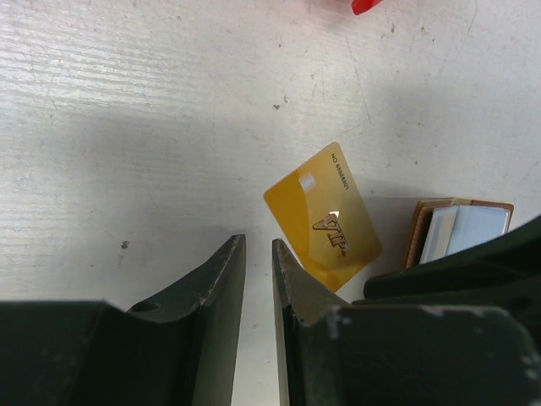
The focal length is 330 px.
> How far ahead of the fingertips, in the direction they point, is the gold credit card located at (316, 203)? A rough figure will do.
Around 4 cm
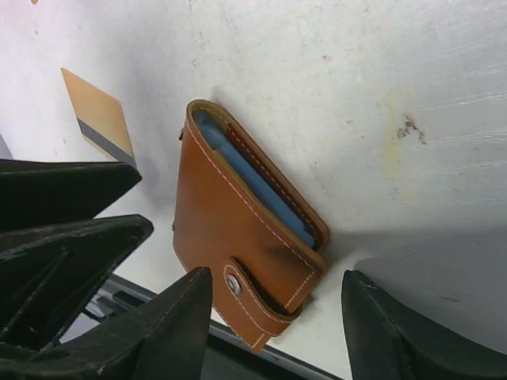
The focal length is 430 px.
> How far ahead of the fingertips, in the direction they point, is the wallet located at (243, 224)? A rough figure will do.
Around 2 cm
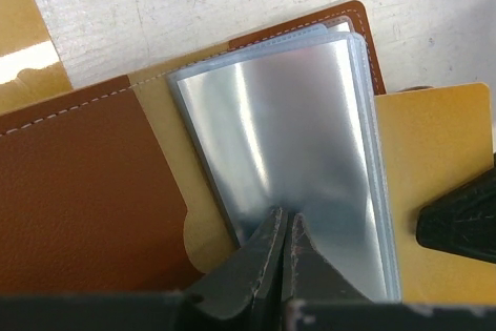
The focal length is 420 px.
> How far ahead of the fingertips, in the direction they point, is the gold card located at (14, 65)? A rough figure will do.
Around 1 cm
